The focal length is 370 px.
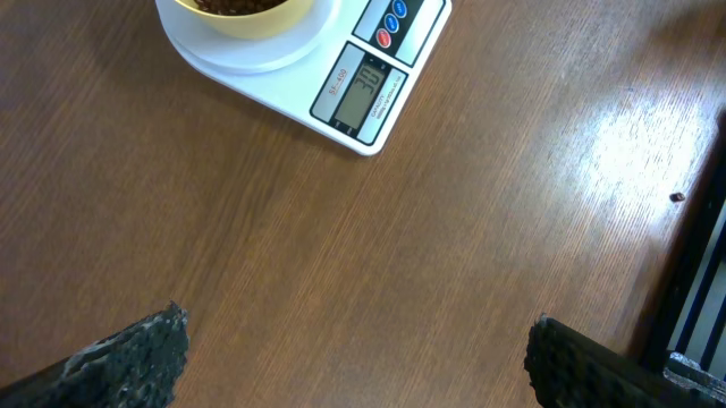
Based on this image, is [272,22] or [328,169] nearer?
[272,22]

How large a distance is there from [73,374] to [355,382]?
251 mm

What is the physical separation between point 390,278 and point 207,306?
14.6cm

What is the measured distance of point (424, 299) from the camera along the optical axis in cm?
29.2

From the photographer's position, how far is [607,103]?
12.31 inches

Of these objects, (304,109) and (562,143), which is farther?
(562,143)

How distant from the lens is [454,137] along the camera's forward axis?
1.006ft

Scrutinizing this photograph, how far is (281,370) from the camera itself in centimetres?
28.4

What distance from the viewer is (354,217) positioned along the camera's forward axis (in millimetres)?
297

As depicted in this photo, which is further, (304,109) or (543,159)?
(543,159)

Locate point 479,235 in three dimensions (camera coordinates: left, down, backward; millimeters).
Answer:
(-94, 25, -298)

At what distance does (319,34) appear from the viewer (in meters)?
0.279

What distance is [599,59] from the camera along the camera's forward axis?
0.317m

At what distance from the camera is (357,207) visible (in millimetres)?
298

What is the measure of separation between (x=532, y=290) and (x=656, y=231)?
0.117 m

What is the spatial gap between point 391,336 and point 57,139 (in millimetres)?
315

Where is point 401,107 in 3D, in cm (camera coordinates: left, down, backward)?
(-3.0, -7.8, -29.3)
